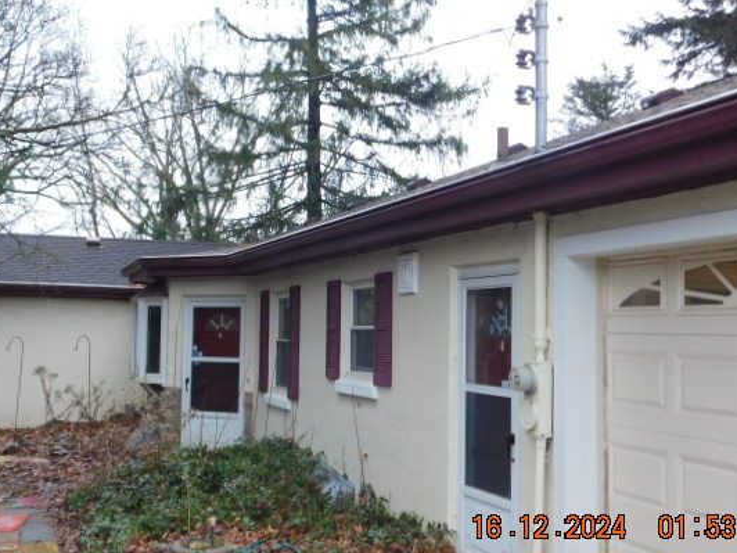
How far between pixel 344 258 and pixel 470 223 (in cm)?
305

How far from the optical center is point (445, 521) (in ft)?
22.0

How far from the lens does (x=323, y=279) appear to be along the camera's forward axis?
9554mm

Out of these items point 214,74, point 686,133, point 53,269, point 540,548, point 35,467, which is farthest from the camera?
point 214,74

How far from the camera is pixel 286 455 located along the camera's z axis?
959 cm

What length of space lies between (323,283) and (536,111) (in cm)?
301

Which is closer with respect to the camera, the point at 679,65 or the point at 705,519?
the point at 705,519

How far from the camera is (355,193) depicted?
2261cm

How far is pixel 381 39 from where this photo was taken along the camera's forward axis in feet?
72.8

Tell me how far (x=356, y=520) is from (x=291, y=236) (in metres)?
3.12

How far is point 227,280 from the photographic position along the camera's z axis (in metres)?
12.1

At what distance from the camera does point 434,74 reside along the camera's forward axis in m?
22.3

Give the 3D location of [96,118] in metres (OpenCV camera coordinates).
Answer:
(-4.32, -2.51, 13.41)

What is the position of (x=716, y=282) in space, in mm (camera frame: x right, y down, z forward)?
(1884, 29, 4669)

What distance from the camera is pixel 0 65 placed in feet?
47.0

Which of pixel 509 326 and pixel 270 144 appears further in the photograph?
pixel 270 144

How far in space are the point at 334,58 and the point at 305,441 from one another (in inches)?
569

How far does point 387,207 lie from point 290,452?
3882 millimetres

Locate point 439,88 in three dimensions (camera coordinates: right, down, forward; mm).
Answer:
(1862, -4924, 22287)

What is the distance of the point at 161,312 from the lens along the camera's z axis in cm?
1287

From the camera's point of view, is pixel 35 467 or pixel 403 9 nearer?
pixel 35 467

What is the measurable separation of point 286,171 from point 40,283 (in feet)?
27.2

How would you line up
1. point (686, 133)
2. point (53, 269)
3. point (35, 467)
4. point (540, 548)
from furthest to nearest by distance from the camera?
1. point (53, 269)
2. point (35, 467)
3. point (540, 548)
4. point (686, 133)
